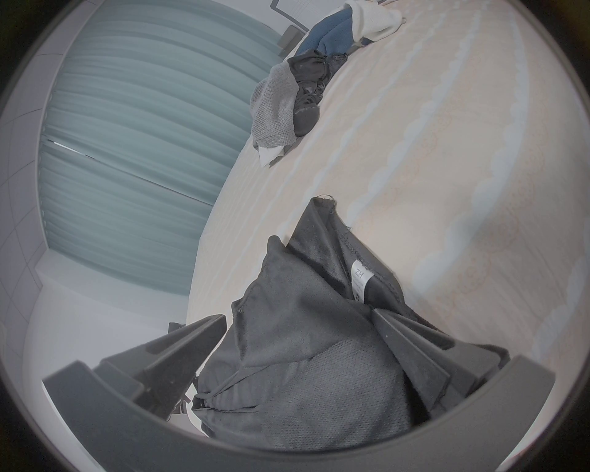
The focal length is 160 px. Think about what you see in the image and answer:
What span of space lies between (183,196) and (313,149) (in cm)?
167.1

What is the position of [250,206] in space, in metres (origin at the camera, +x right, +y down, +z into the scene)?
(-0.104, -0.071, 0.367)

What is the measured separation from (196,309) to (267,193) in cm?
66.7

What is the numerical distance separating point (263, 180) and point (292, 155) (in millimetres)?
106

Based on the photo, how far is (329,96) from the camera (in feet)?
0.792

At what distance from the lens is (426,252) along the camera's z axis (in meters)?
0.080

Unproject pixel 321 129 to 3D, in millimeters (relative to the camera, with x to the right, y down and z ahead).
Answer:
(43, -167, 220)

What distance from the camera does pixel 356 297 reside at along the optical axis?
0.339 ft

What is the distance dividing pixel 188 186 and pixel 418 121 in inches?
68.70

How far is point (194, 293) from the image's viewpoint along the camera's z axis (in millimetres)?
810

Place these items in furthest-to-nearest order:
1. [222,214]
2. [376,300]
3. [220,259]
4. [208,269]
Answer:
[222,214] > [208,269] > [220,259] > [376,300]

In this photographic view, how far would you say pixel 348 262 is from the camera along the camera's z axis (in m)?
0.116

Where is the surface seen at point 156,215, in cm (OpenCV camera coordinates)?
(-149.7, -22.9, 139.3)

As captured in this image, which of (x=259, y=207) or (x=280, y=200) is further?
(x=259, y=207)

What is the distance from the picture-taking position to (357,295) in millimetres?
102

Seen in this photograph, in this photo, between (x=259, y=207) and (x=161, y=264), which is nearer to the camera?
(x=259, y=207)

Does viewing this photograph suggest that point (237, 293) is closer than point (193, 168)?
Yes

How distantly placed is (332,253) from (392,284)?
51 mm

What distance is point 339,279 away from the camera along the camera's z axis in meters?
0.109

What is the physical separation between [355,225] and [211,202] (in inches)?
67.05

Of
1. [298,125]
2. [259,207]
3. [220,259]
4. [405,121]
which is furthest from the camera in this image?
[220,259]

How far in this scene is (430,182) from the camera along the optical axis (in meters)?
0.086

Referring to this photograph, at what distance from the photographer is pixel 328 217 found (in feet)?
0.479
